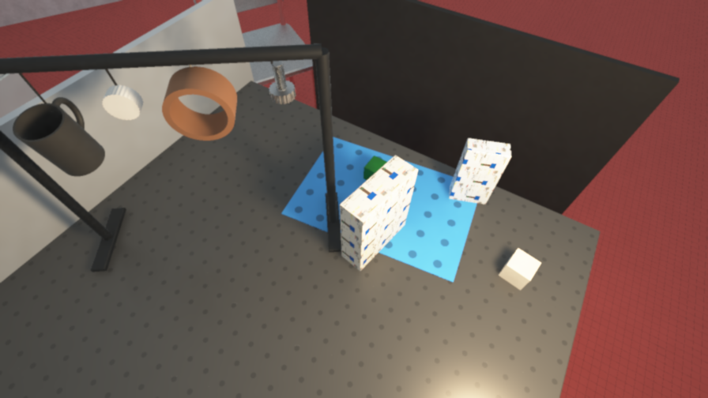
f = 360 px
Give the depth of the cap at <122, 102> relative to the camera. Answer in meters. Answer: 0.507
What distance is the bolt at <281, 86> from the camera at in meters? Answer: 0.527
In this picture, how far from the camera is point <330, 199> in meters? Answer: 0.767
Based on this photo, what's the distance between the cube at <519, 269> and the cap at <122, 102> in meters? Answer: 0.757
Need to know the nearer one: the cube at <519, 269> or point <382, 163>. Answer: cube at <519, 269>
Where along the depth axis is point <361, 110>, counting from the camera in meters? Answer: 1.515
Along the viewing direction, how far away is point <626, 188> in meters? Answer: 1.897
